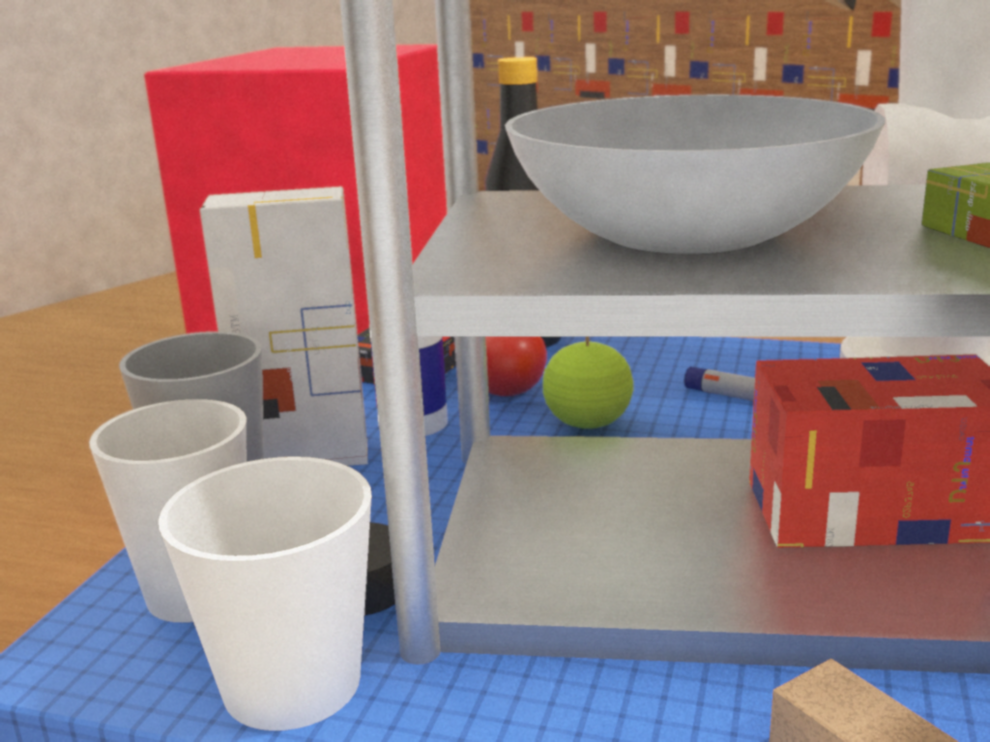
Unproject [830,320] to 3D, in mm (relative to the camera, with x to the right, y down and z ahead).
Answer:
(132, -20, 404)

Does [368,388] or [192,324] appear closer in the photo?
[368,388]

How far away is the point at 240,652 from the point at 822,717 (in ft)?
0.76

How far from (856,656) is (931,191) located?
217 millimetres

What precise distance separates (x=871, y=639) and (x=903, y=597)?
1.50 inches

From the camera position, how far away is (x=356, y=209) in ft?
5.25

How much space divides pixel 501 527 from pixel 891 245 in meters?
0.24

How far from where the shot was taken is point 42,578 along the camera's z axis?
1958mm

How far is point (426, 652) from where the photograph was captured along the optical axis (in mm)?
477

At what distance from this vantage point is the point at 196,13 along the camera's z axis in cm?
376.7

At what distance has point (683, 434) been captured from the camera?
0.69 metres

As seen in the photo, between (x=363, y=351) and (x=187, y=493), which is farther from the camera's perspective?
(x=363, y=351)

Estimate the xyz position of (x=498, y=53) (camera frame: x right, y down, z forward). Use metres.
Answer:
(0.015, -1.440, 4.651)

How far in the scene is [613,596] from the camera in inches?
19.41

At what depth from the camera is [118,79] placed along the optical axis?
360.6cm

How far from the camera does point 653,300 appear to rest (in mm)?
410

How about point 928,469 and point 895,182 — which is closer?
point 928,469
